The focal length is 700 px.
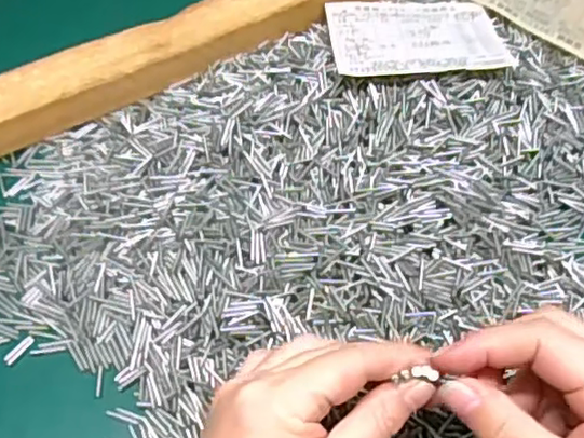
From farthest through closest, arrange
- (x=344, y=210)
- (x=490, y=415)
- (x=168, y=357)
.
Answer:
(x=344, y=210) → (x=168, y=357) → (x=490, y=415)

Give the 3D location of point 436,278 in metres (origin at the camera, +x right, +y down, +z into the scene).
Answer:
(0.076, 0.032, 0.361)

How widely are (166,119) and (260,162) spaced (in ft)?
0.223

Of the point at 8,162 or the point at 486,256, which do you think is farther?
the point at 8,162

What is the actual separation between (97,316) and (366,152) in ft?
0.587

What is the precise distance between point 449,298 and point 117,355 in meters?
0.173

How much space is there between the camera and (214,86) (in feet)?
1.487

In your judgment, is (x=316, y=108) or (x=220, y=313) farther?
(x=316, y=108)

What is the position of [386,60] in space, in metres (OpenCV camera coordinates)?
(0.059, -0.096, 0.432)

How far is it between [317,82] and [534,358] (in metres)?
0.244

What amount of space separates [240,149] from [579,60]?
237 mm

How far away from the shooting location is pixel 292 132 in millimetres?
425

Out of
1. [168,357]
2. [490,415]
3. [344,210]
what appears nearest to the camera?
[490,415]

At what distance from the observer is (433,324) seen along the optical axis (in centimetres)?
34.8

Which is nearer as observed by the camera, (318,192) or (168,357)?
(168,357)

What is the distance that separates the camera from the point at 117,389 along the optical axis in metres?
0.349

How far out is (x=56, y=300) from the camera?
0.376 m

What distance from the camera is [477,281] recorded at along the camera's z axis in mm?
360

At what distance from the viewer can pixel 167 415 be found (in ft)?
1.109

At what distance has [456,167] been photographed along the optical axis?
0.404 metres

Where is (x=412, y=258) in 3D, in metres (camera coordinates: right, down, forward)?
(0.065, 0.022, 0.367)

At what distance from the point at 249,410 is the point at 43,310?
0.174 meters

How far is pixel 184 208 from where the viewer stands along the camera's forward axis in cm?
39.9
